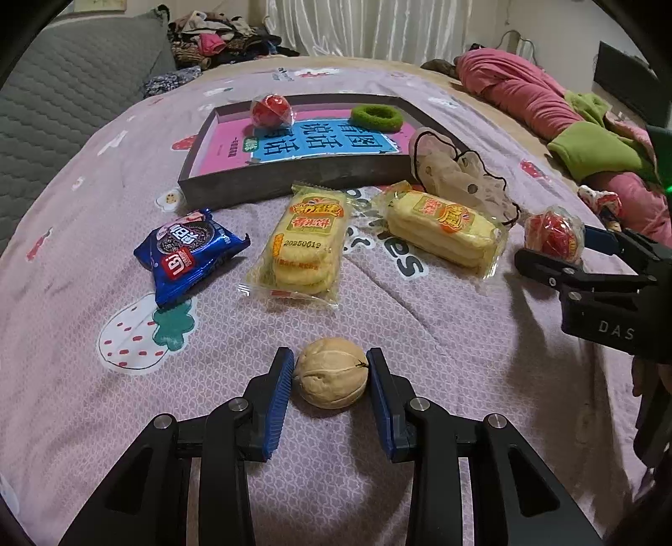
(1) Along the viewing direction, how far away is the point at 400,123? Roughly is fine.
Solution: Roughly 30 cm.
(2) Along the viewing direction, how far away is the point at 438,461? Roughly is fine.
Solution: Roughly 5 cm.
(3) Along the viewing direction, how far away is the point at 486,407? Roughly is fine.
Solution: Roughly 11 cm.
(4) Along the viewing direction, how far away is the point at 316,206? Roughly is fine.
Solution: Roughly 17 cm.
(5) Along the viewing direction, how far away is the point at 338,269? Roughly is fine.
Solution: Roughly 15 cm.
